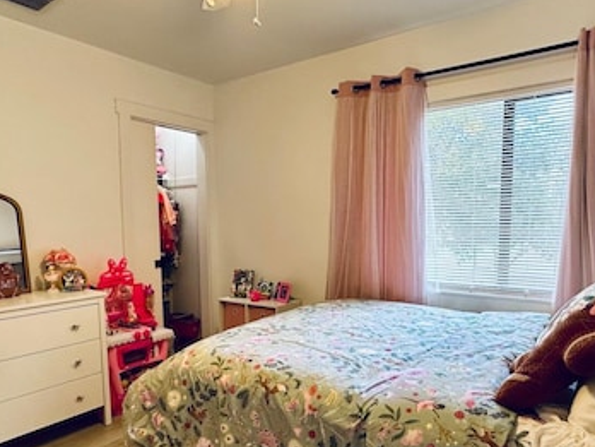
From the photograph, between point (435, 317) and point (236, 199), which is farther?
point (236, 199)

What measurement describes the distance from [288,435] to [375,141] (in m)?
2.11

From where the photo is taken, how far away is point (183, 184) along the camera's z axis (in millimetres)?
4450

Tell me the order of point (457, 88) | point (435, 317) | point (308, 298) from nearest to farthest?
point (435, 317) < point (457, 88) < point (308, 298)

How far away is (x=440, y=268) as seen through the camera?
295 centimetres

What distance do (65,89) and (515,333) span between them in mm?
3088

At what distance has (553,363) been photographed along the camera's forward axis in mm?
1192

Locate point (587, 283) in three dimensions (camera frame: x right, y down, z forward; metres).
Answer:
(1.50, 0.33, 2.29)

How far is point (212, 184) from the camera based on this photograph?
405 centimetres

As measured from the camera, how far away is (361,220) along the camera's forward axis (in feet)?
10.1

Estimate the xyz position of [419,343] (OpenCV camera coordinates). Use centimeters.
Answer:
(53, 54, 188)

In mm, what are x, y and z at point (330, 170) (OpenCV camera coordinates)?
(240, -372, 3326)

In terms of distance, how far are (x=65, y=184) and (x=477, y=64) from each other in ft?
9.05

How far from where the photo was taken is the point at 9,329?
219 centimetres

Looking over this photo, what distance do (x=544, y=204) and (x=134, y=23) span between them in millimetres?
2701

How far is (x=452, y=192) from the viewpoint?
2.92m

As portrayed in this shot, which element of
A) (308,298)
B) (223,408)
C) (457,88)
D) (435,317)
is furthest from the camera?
(308,298)

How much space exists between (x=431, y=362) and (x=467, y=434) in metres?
0.49

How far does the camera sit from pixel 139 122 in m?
3.45

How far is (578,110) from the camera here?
2.37 metres

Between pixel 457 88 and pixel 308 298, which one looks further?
pixel 308 298

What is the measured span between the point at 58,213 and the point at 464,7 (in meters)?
2.87

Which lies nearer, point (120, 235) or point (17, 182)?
point (17, 182)
